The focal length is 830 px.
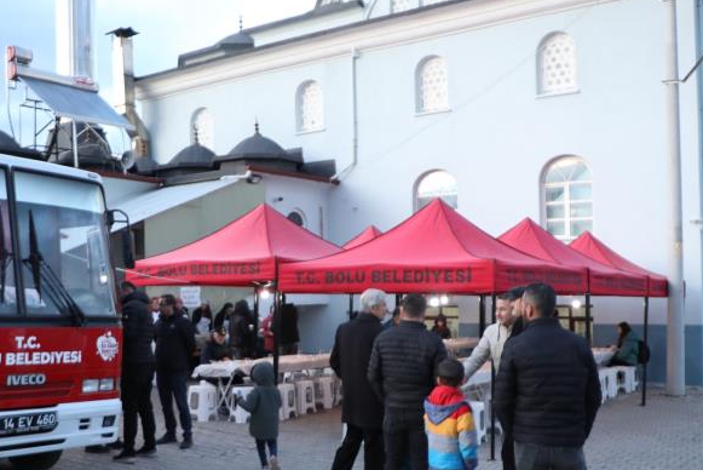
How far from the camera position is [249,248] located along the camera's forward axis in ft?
42.2

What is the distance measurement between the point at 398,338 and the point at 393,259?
5.27m

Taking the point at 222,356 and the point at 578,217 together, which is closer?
the point at 222,356

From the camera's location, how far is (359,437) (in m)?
7.02

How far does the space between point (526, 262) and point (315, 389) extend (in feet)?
13.5

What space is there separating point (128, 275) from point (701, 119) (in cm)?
1402

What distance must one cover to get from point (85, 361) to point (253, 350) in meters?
9.13

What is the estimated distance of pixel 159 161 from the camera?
30.5 m

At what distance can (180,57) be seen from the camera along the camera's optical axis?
1410 inches

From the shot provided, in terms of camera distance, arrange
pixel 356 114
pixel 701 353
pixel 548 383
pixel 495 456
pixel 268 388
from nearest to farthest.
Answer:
pixel 548 383 < pixel 268 388 < pixel 495 456 < pixel 701 353 < pixel 356 114

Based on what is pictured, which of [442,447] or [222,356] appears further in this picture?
[222,356]

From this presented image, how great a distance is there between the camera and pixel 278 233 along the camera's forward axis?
13.6 m

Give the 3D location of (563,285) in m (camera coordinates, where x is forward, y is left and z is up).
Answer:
(12.85, -3.18, -0.77)

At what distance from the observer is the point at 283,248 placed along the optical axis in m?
13.0

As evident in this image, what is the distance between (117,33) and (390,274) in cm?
2355

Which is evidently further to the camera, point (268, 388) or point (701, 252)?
point (701, 252)

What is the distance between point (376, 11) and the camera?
28467mm

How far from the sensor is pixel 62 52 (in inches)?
1221

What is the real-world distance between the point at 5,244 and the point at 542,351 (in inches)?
187

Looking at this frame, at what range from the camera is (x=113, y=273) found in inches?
317

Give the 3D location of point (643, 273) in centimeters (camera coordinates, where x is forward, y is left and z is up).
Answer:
(1742, -589, -80)

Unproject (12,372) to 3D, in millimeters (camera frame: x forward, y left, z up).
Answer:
(6938, 2922, -1181)

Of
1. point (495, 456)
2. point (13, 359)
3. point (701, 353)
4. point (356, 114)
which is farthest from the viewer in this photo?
point (356, 114)
